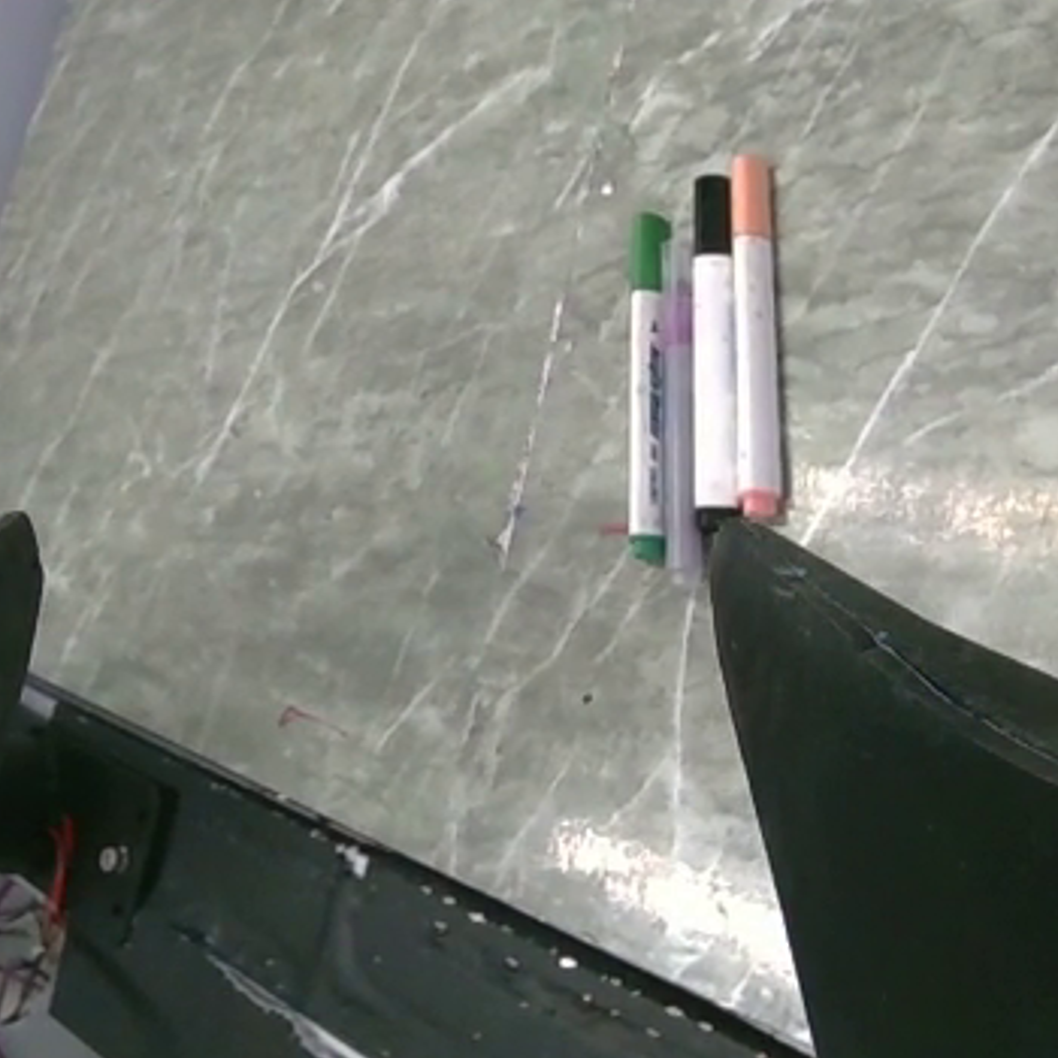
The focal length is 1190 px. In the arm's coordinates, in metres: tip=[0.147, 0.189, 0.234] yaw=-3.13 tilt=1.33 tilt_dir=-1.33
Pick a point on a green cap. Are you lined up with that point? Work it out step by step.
Green cap: at (651, 231)
Where the gripper would land if lowered straight down: (1007, 711)
Gap right in the image ~ -0.090 m
Gap up in the image ~ 0.172 m
Image right, in the arm's axes = (cos(yaw), sin(yaw)) = (cos(-3.13), sin(-3.13)) = (-1.000, -0.012)
Image up, in the arm's axes = (-sin(yaw), cos(yaw)) = (0.012, -1.000)
Move = gap right * image right + gap up * image up = -0.090 * (-1.000, -0.012) + 0.172 * (0.012, -1.000) = (0.092, -0.171) m
New position = tip + move = (0.147, 0.189) + (0.092, -0.171) = (0.239, 0.018) m
Length of the move = sqrt(0.092**2 + (-0.171)**2) = 0.194 m
Lined up (within 0.02 m)? 0.194 >= 0.02, so no
